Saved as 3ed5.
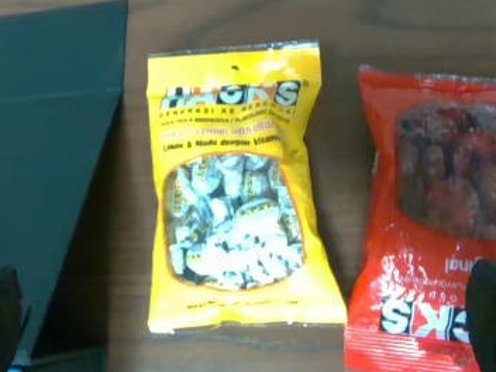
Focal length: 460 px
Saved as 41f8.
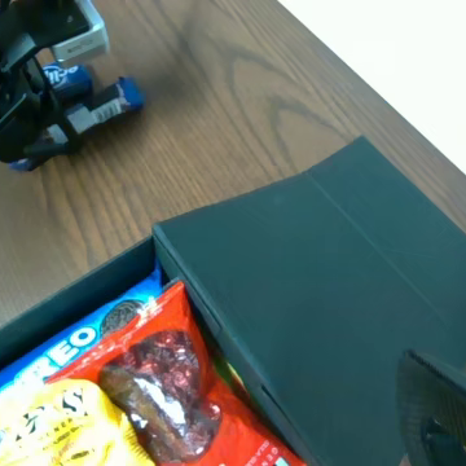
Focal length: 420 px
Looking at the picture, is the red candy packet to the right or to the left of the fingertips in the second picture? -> Left.
